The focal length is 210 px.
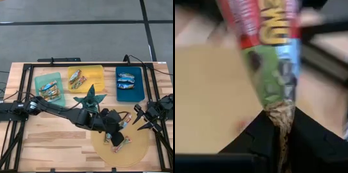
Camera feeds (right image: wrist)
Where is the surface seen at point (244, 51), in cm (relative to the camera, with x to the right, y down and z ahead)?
(-0.6, -1.3, 7.9)

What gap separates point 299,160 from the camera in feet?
0.26

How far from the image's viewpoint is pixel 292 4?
78 millimetres

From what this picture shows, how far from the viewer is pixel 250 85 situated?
0.38 metres

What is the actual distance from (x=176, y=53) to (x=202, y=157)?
1.163 feet

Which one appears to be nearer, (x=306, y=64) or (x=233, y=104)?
(x=233, y=104)

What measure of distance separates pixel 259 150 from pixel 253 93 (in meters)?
0.31

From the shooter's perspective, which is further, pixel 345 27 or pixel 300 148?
pixel 345 27

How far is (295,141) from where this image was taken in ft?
0.26

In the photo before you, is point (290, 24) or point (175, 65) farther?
point (175, 65)

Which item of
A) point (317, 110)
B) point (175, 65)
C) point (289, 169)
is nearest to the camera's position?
point (289, 169)

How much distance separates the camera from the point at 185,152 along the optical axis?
0.29 m

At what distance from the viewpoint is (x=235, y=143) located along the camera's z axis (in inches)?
2.62

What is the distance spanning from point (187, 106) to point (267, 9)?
0.918 feet

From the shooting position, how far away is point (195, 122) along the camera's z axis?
316 mm

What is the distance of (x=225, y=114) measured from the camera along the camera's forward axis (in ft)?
1.11

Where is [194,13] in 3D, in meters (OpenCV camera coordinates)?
(-0.133, -0.144, 0.408)

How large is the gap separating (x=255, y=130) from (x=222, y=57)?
0.33 metres

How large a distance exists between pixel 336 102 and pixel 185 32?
0.33m

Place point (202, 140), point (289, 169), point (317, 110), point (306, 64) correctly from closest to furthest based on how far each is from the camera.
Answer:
point (289, 169) → point (202, 140) → point (317, 110) → point (306, 64)

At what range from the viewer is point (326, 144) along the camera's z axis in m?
0.07

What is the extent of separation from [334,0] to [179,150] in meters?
2.35

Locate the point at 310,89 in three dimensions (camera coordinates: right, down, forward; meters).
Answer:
(0.101, 0.006, 0.430)
